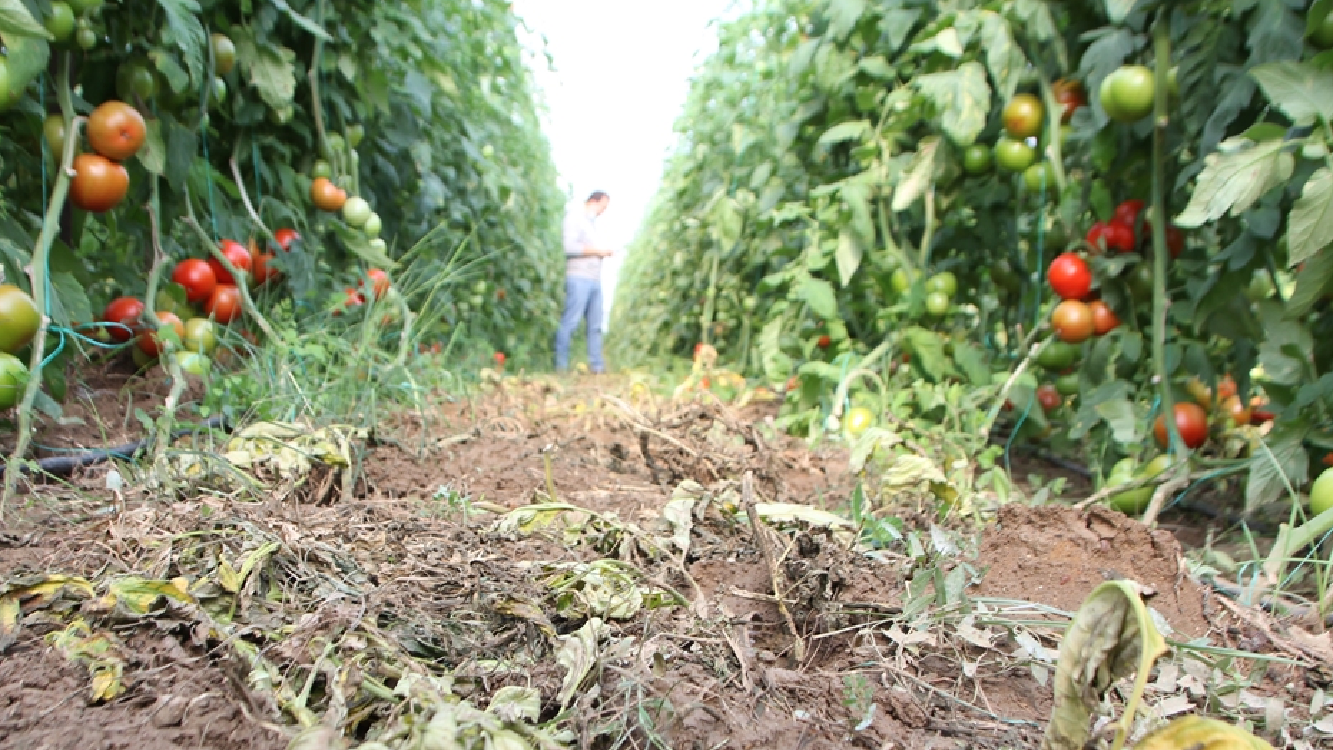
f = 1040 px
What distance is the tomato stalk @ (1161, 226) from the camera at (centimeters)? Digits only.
144
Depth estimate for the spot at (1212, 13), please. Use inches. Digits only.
54
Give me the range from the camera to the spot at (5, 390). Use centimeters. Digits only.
111
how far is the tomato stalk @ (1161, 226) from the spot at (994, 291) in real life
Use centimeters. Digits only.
59
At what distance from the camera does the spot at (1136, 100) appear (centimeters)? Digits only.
140
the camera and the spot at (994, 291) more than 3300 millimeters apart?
No.
